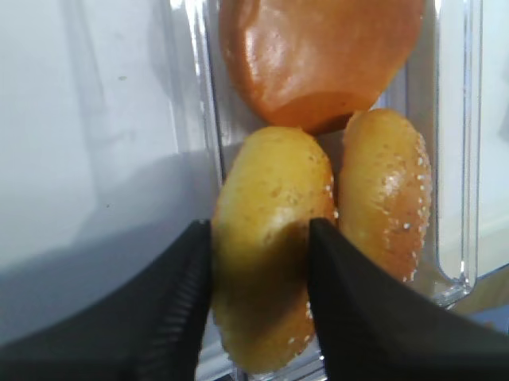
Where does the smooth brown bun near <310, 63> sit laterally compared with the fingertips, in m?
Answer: right 0.022
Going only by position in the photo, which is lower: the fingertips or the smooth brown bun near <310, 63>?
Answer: the fingertips
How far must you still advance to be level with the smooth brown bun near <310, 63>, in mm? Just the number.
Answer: 64
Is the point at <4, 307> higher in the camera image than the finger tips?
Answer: no
